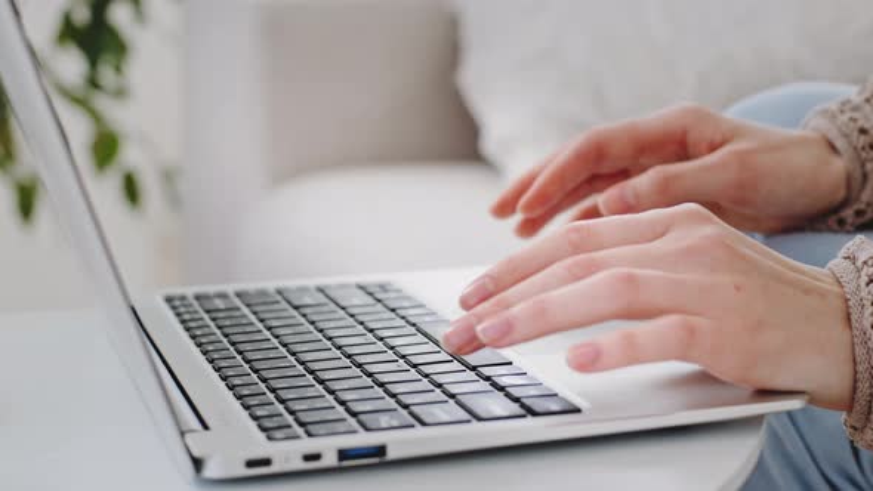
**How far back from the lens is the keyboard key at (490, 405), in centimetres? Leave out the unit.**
55.7

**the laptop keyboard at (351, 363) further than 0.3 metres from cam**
Yep

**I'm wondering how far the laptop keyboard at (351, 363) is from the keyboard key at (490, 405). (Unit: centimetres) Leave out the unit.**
7.2

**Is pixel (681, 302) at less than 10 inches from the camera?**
Nope

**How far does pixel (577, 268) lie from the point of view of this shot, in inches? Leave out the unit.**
23.1

